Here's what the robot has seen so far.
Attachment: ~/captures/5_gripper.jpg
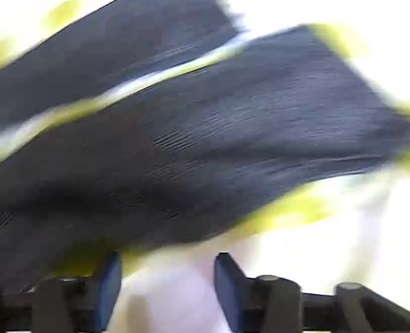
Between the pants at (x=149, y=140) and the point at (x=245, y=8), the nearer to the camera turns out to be the pants at (x=149, y=140).
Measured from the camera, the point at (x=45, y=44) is 35.2cm away.
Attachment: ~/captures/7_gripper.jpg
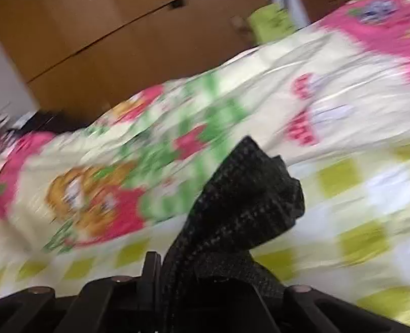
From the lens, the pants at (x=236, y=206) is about 12.0cm away.
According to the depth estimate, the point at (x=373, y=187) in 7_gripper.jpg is 43.6cm from the camera.
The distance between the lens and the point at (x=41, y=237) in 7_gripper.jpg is 77.5cm.
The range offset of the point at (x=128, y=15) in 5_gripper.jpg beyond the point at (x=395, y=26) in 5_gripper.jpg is 7.2cm.
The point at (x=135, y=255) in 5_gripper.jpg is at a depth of 17.8cm.
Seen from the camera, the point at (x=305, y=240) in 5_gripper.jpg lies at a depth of 16.8cm.
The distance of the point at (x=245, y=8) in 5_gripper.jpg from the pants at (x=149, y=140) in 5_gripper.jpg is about 17.9cm.
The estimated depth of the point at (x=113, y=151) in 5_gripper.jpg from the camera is 19.3cm.
